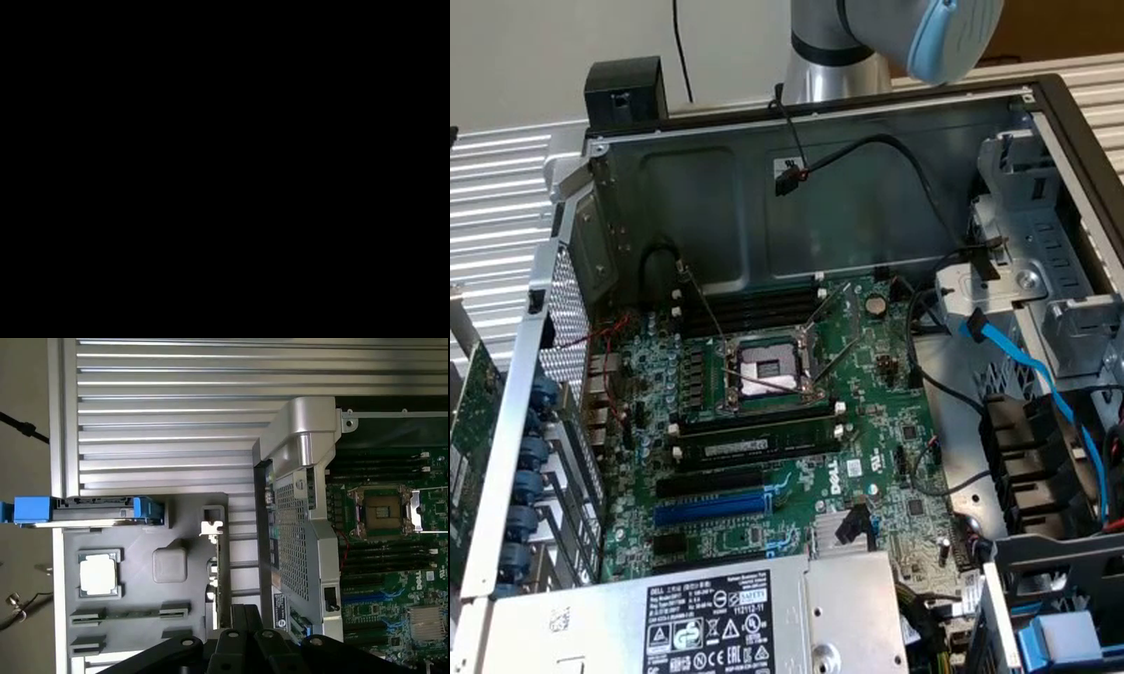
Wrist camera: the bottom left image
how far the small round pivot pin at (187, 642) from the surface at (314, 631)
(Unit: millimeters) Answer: roughly 174 millimeters
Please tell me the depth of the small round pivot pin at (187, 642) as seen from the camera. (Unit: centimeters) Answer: roughly 10.1 centimeters
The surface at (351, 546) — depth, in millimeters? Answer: roughly 378 millimeters
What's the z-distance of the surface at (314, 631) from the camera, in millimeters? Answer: roughly 237 millimeters
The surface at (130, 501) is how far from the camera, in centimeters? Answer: roughly 22.4 centimeters
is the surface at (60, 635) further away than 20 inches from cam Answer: no
